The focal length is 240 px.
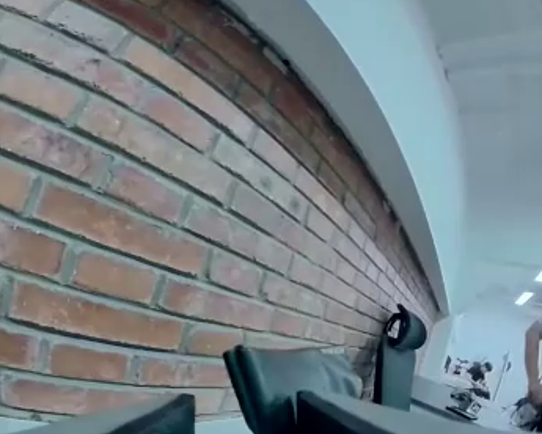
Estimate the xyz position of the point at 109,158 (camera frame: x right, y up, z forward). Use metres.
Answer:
(-0.193, 0.082, 0.260)

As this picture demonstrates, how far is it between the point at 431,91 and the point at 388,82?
26.5 cm

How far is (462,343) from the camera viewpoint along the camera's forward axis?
2.949m

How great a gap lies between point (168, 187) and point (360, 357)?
84.7 cm

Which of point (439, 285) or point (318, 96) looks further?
point (439, 285)

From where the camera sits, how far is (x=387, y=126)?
50.6cm

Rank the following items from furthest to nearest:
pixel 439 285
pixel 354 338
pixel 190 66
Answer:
pixel 439 285 > pixel 354 338 > pixel 190 66

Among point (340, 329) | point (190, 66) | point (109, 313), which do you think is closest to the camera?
point (109, 313)

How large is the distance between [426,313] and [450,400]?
2.646 feet

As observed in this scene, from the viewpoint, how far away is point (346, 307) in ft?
2.133

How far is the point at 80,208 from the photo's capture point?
233 mm

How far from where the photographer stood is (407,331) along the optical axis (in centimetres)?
72.8

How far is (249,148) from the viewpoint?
1.360ft

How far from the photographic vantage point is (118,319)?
0.246 metres

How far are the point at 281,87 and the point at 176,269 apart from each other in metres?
0.402

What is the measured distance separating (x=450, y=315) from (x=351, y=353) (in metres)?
2.063

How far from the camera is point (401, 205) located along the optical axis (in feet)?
2.487

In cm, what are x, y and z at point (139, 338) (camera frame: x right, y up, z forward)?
(-17.8, -15.6, 25.9)

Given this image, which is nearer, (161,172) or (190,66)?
(161,172)

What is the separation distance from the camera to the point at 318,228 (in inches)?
21.51

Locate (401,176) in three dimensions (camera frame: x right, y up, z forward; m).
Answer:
(0.355, 0.122, 0.637)

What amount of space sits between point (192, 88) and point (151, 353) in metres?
0.393

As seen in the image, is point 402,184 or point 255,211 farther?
point 402,184
